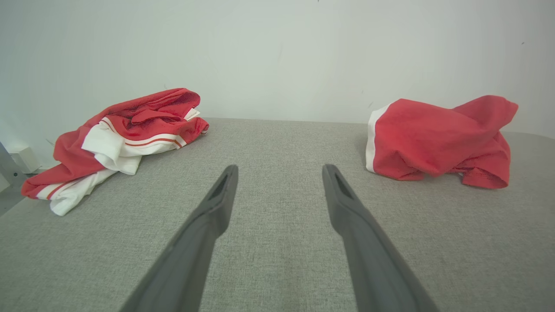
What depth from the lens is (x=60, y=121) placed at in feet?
2.199

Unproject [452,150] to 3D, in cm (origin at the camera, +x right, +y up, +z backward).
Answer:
(21.6, 1.9, -25.4)

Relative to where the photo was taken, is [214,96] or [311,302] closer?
[311,302]

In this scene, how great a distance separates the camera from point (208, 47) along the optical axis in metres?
0.555

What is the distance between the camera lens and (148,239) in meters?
0.210

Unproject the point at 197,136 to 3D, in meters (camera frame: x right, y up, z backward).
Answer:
(-0.146, 0.053, -0.387)

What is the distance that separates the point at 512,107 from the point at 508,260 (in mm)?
180

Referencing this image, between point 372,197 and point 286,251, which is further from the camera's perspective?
point 372,197

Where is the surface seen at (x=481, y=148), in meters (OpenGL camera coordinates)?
(0.270, 0.023, -0.268)

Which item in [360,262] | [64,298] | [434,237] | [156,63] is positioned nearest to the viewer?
[360,262]

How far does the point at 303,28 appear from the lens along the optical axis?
52.9 cm

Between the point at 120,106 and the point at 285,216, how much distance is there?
30.7 cm

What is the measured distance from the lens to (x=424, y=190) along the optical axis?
10.58 inches

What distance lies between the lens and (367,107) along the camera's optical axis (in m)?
0.630

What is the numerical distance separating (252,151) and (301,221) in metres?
0.155

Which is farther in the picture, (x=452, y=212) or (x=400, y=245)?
(x=452, y=212)

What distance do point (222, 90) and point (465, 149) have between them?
1.865 feet

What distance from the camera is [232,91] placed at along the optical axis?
2.017ft

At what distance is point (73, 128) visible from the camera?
2.237 feet

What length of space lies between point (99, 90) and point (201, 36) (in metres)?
0.363

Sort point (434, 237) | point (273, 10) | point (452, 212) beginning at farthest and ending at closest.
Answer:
point (273, 10), point (452, 212), point (434, 237)

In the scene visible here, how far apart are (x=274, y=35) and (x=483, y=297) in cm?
61.0

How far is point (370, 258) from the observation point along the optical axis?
6.4 cm
